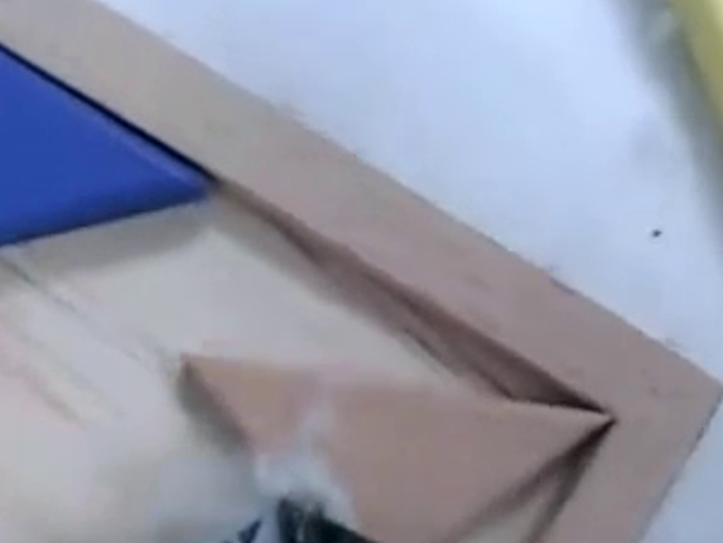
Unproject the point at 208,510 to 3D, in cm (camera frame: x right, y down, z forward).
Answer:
(-1.9, 3.0, 13.4)

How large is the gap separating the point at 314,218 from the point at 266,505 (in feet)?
0.117

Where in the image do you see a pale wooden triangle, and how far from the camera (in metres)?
[406,447], 0.134 metres

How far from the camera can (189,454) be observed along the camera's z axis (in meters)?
0.134

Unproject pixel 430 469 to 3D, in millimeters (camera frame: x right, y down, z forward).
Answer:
(9, 24, 133)

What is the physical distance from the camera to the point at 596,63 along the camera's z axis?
137 mm

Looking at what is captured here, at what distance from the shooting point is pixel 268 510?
0.124 m

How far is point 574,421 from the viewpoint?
0.437 feet

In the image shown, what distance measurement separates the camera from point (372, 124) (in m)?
0.137

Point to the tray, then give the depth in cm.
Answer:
(312, 187), 13.6 cm

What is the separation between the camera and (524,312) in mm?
135

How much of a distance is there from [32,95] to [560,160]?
0.065 metres

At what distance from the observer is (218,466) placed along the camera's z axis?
0.440 ft

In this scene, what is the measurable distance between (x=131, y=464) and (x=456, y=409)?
0.135ft

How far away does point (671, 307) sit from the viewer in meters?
0.134
